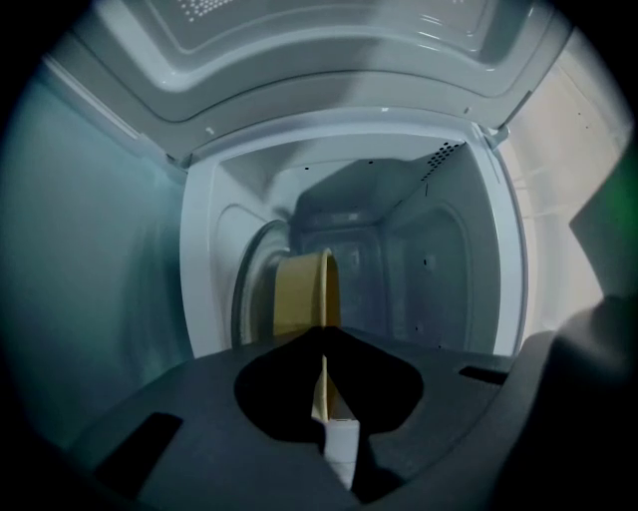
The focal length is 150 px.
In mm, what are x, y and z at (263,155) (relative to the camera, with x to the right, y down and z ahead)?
(-37, -65, 85)

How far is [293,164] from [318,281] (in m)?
0.093

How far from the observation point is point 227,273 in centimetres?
9.3

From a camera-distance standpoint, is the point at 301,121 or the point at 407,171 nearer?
the point at 301,121

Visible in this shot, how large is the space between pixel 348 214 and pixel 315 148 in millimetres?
200

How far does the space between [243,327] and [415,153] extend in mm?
177

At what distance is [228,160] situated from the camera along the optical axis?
0.269ft

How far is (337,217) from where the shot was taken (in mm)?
285

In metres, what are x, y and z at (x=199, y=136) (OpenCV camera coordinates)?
(-0.073, -0.071, 0.062)

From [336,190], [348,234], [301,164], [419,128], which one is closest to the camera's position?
[419,128]

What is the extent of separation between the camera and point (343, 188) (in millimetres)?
184

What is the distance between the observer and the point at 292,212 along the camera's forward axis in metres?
0.218

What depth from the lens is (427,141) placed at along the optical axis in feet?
0.239

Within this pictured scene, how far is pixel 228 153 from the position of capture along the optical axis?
79 mm

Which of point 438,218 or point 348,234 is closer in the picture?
point 438,218

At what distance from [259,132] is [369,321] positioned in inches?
13.88

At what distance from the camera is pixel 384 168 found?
0.418 feet

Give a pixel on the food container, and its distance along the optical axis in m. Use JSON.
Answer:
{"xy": [298, 290], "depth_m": 0.122}
